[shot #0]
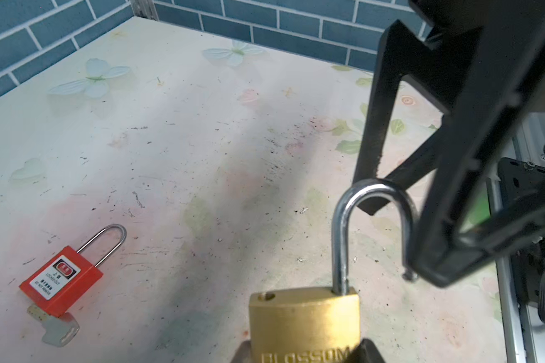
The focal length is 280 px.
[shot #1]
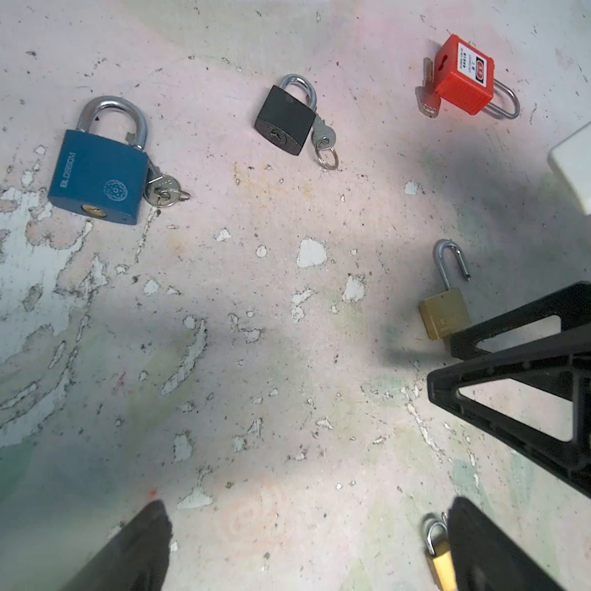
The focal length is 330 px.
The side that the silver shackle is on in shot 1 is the left.
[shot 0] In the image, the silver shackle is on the right.
